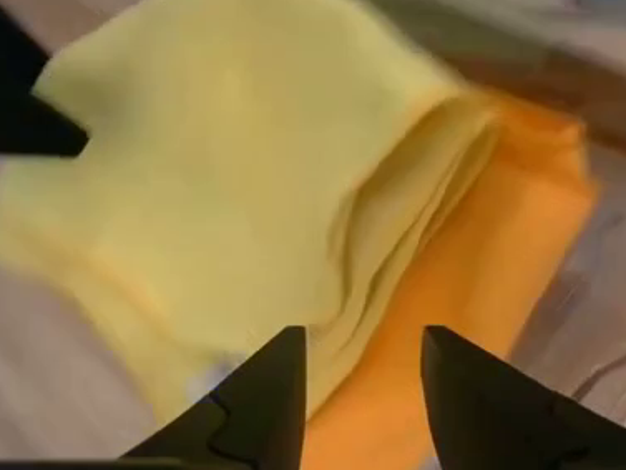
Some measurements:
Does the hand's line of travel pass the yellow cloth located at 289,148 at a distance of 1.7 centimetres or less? nope
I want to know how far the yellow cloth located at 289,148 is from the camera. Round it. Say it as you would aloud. eighteen centimetres
